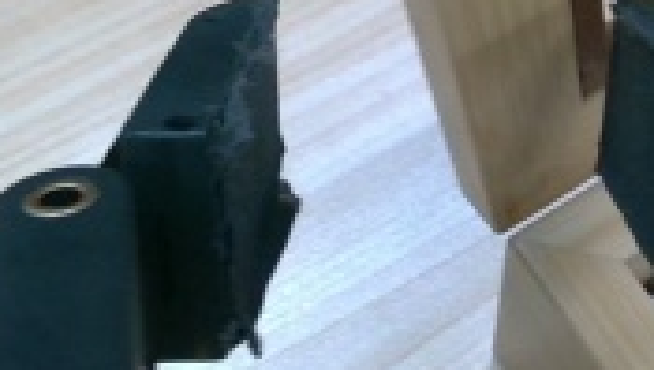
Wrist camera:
Input: Between pixel x=596, y=282 and pixel x=46, y=91, which is at greater depth?
Output: pixel x=46, y=91
Input: At what distance from the camera does pixel x=592, y=166 appear? Answer in inches. Leave out the unit.
Output: 4.6
Input: Roughly how far is pixel x=592, y=166 from pixel x=65, y=147 in the actual scene? Answer in inches. Leave out the unit.
Output: 6.1
Input: For this image, determine the depth of pixel x=20, y=170. Answer in inches. Leave out the unit.
Output: 8.9
